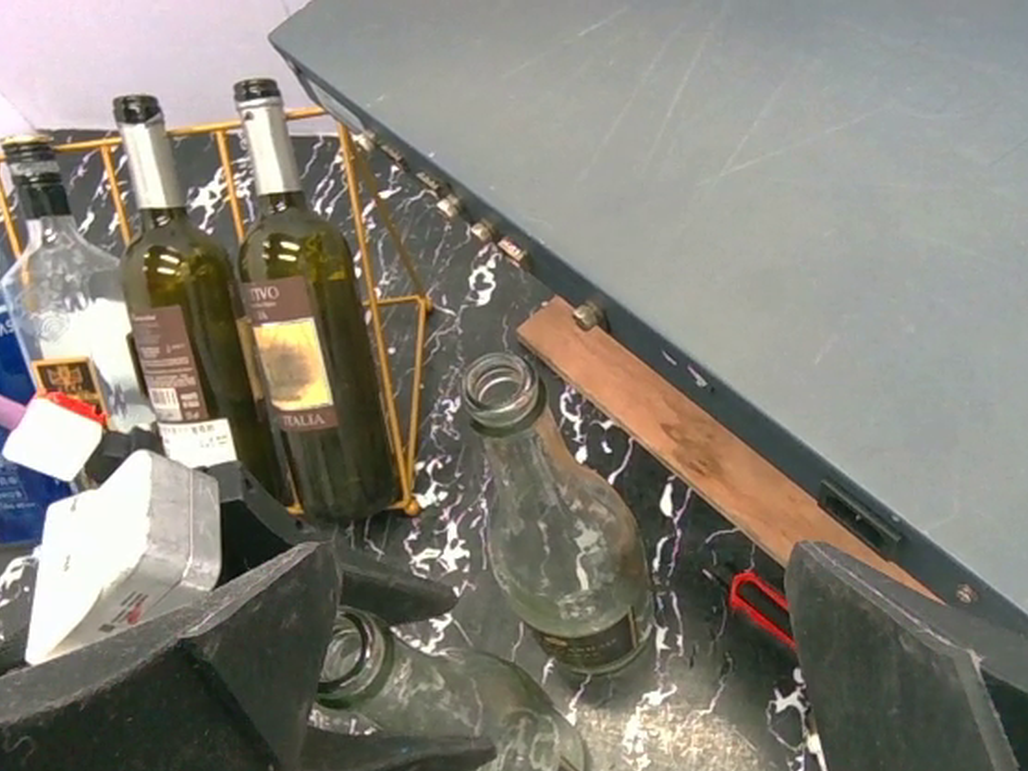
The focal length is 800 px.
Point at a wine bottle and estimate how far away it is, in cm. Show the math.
Position in the image: (174, 267)
Endpoints: (130, 315), (234, 289)
Size in the image = √((234 − 130)² + (315 − 289)²) = 107 px
Physical size ≈ 6.8 cm
Distance = focal length × physical size ÷ size in the image = 800 × 6.8 ÷ 107 = 50.8 cm
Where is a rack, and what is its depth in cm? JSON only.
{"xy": [415, 300], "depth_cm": 70.2}
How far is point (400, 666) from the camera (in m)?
0.266
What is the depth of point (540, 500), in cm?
34.1
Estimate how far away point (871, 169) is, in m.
0.295
